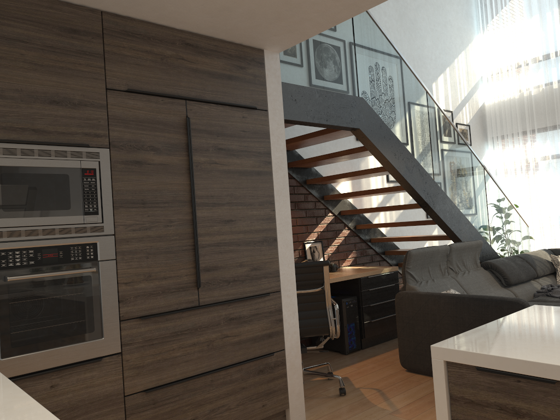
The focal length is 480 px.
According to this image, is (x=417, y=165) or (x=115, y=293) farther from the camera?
(x=417, y=165)

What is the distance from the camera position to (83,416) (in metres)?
2.22

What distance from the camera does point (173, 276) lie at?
8.45 ft

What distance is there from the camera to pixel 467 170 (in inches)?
203

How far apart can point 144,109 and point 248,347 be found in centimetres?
147

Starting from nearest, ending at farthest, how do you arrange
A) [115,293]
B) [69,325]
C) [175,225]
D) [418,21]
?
[115,293], [175,225], [69,325], [418,21]

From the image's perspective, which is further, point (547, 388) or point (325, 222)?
point (325, 222)

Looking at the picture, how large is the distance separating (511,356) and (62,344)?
100 inches

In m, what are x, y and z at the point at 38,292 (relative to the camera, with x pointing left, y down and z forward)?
(1.94, 0.66, 3.89)

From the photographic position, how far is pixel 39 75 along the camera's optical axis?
2.21 m

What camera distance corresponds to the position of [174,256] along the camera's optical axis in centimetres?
259

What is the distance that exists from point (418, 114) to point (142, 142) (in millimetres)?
2963

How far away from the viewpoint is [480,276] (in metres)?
4.68

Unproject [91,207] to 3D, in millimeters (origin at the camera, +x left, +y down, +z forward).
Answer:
(901, -12, 2319)

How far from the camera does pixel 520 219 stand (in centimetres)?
592

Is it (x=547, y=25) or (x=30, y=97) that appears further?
(x=547, y=25)

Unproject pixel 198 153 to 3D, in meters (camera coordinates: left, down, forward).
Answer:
(0.46, -0.32, 2.73)

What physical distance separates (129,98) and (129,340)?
48.2 inches

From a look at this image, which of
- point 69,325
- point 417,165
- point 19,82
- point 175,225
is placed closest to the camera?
point 19,82

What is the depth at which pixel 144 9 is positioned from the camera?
2.45 meters

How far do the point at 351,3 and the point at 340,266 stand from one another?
133 inches

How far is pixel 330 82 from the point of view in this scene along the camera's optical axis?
12.5 ft

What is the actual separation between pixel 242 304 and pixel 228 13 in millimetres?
1623
